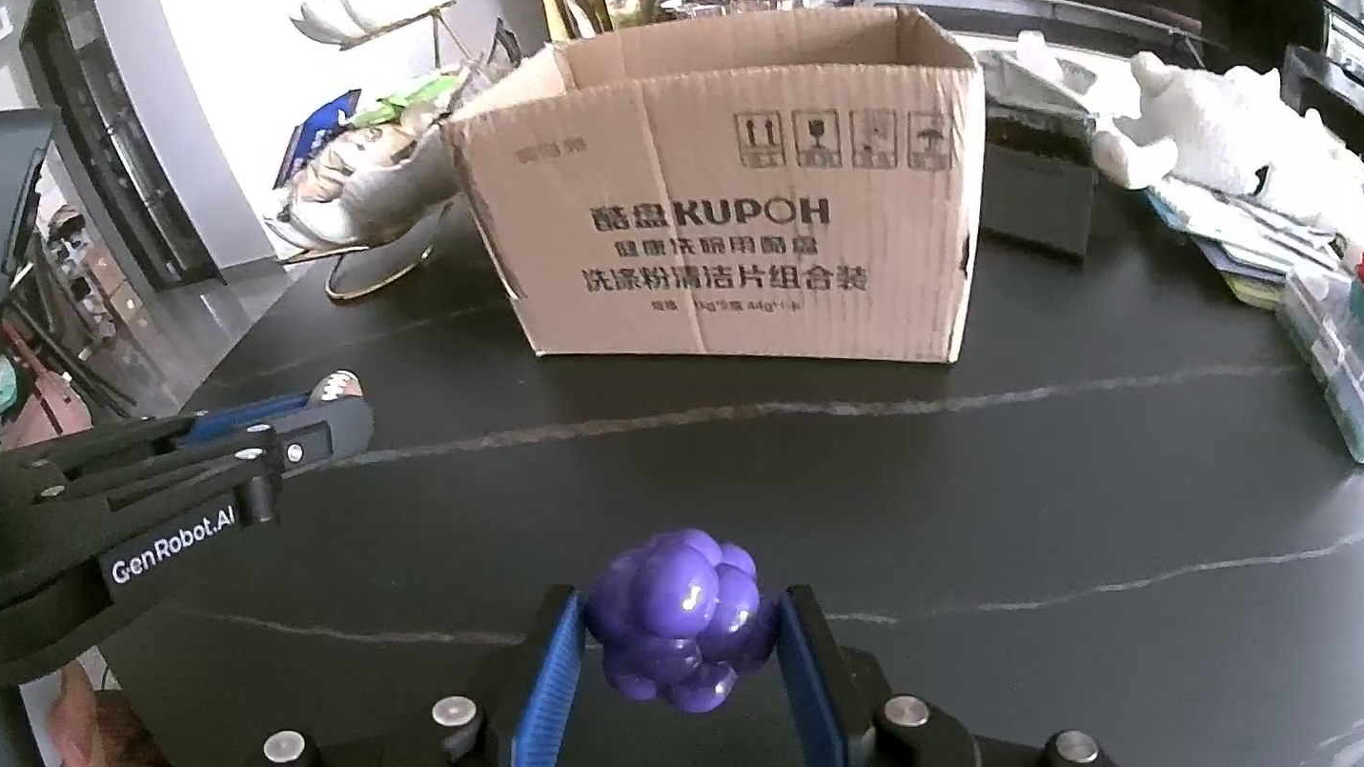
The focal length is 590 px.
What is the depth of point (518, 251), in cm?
27.3
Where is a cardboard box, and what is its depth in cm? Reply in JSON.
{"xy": [772, 180], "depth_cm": 21.5}
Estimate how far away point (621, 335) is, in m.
0.31
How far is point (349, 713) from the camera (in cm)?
20.9
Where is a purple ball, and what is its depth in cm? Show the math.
Position in the image: (677, 580)
Opposite edges: (658, 637), (690, 547)
Size in pixels = √((690 - 658)² + (637 - 547)²) = 96 px
Real size ≈ 1.7 cm
Distance = focal length · real size / size in pixels = 590 · 1.7 / 96 = 10.4 cm
